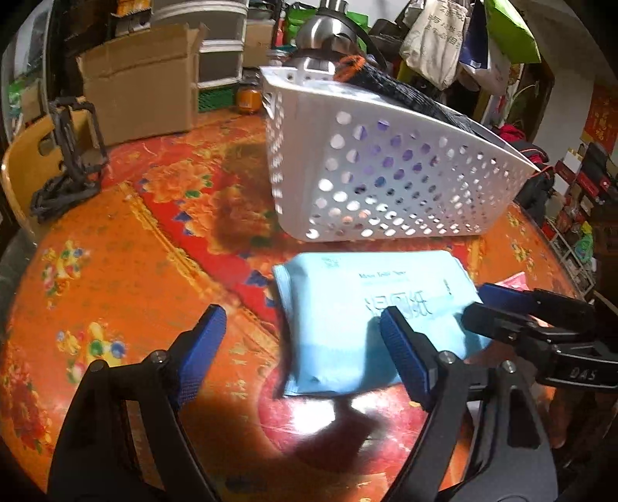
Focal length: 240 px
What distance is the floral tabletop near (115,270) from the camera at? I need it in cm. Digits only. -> 14.9
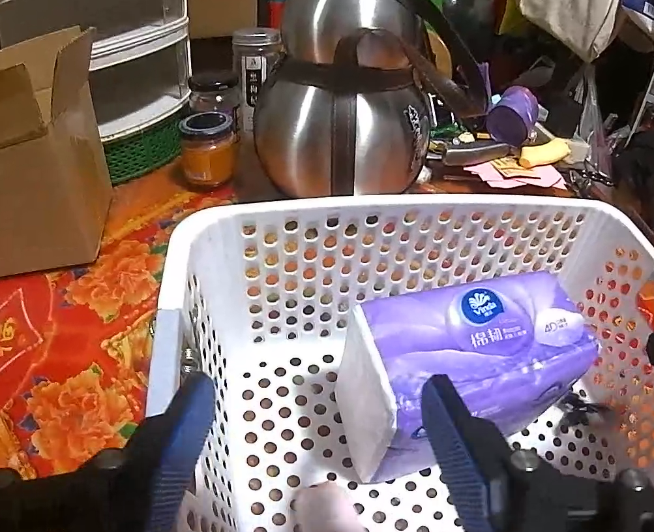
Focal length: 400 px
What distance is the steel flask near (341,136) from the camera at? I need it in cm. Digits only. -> 30.0
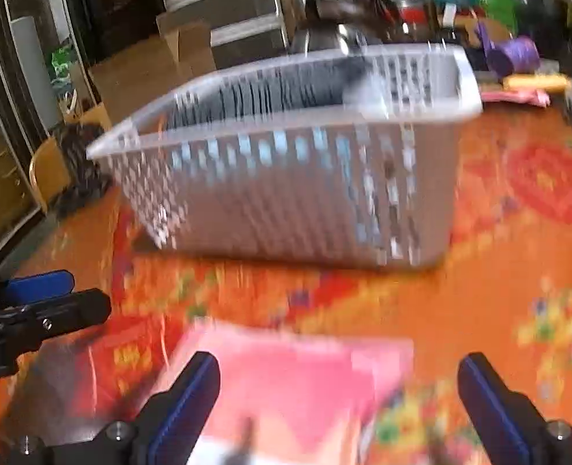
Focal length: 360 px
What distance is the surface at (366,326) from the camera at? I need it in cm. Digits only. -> 21.4
